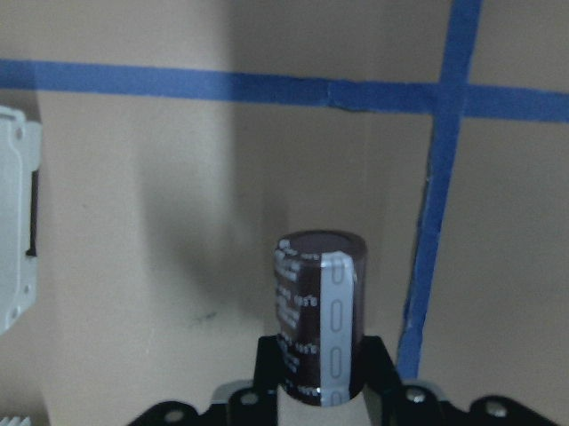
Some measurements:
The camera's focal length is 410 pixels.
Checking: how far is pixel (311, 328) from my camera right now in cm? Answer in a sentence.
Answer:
I'd say 12.6 cm.
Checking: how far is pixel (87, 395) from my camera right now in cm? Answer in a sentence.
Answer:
I'd say 17.7 cm.
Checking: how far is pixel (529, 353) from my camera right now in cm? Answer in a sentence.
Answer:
I'd say 16.8 cm.
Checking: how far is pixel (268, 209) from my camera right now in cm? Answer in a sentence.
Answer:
I'd say 15.3 cm.
